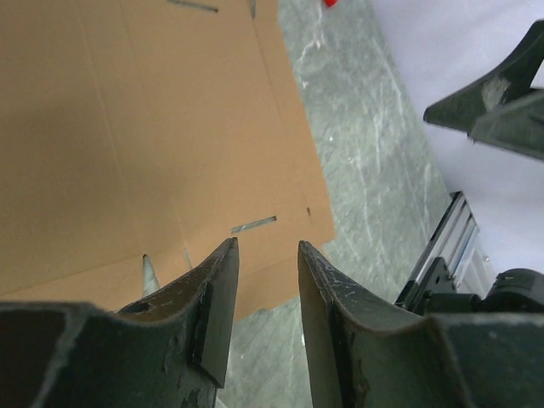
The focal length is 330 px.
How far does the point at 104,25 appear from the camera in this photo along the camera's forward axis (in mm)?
232

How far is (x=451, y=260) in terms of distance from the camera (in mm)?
533

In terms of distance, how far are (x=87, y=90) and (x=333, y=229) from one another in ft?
0.83

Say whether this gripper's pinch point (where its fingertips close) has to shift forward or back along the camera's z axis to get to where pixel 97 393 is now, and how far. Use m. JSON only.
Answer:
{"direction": "back", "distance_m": 0.100}

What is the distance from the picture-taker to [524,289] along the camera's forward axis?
0.34 meters

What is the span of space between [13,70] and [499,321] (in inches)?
9.90

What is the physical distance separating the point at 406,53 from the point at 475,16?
10.2cm

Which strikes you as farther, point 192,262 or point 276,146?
point 276,146

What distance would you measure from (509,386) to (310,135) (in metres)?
0.34

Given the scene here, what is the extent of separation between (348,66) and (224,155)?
26.1 centimetres

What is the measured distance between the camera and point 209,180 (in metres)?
0.27

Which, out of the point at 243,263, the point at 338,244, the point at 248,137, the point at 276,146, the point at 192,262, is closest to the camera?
the point at 192,262

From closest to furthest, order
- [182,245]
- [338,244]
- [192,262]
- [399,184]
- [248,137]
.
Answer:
1. [192,262]
2. [182,245]
3. [248,137]
4. [338,244]
5. [399,184]

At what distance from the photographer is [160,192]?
9.30 inches

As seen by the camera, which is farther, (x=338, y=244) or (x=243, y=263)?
(x=338, y=244)

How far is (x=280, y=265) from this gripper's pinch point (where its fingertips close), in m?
0.15

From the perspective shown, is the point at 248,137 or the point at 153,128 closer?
the point at 153,128

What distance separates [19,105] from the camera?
19.0cm

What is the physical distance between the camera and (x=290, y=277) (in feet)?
0.99

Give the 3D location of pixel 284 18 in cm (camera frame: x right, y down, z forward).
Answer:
(1.5, -21.1, 37.1)

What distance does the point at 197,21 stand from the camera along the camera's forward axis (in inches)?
11.34

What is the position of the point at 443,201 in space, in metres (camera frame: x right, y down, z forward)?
(0.293, -0.007, 0.563)

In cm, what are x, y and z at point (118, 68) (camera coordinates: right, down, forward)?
(-10.8, -9.7, 23.3)

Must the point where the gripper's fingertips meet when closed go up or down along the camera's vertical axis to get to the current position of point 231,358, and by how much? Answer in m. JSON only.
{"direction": "down", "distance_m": 0.095}

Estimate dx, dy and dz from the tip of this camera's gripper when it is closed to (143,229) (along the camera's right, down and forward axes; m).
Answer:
(-0.087, -0.003, 0.074)

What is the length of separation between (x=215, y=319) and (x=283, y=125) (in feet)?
0.84

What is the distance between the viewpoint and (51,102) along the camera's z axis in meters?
0.20
